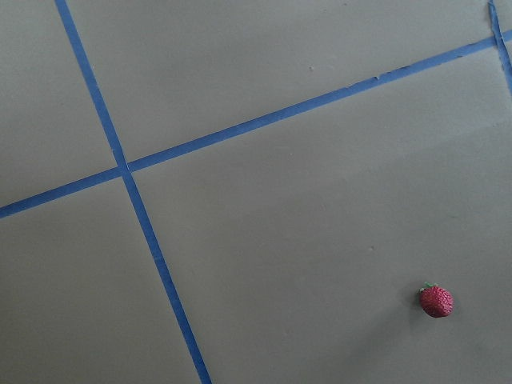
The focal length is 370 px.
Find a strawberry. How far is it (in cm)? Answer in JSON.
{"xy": [436, 301], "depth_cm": 36.2}
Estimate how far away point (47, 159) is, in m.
0.36
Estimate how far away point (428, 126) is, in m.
0.38
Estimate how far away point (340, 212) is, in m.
0.38
